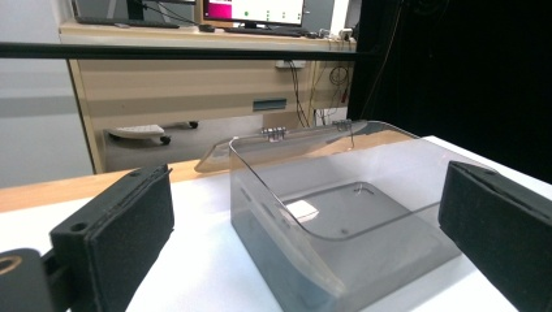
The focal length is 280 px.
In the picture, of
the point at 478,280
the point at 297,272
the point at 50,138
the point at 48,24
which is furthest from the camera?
the point at 50,138

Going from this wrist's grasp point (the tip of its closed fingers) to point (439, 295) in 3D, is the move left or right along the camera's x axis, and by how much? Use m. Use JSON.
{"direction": "right", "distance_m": 0.139}

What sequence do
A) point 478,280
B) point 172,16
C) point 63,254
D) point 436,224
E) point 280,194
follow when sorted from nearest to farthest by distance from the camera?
point 63,254, point 436,224, point 478,280, point 280,194, point 172,16

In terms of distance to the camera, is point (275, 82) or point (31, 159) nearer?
point (31, 159)

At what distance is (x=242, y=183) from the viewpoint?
26.3 centimetres

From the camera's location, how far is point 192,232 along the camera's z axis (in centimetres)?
30.7

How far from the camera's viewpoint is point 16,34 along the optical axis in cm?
95.3

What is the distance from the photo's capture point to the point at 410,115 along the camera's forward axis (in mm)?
1578

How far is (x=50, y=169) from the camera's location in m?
1.214

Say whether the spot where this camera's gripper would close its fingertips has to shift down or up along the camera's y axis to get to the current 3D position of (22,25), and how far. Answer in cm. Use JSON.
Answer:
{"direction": "up", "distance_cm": 45.0}

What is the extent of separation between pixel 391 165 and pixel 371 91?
3.875 feet

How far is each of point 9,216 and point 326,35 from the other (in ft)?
5.725

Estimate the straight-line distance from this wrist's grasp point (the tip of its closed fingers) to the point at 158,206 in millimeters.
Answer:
55

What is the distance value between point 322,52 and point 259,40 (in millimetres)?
336

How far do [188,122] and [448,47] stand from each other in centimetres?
172.9

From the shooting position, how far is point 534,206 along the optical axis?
0.065 meters

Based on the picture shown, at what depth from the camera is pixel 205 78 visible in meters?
1.382

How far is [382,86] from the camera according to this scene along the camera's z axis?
1.456 meters

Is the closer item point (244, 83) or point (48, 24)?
point (48, 24)

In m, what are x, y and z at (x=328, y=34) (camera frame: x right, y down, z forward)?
(0.323, -0.763, 1.762)

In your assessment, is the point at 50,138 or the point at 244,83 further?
the point at 244,83

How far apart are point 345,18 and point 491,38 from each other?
3936 millimetres

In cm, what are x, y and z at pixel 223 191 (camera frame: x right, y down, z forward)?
(-7.2, 4.8, 38.1)

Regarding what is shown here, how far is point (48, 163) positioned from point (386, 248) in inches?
57.21

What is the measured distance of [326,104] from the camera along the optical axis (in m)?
1.812

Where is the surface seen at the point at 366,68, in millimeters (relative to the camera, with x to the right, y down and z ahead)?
(462, -455, 1455)

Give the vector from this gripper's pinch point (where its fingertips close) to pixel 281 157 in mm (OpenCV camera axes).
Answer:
(-4, -5, 229)
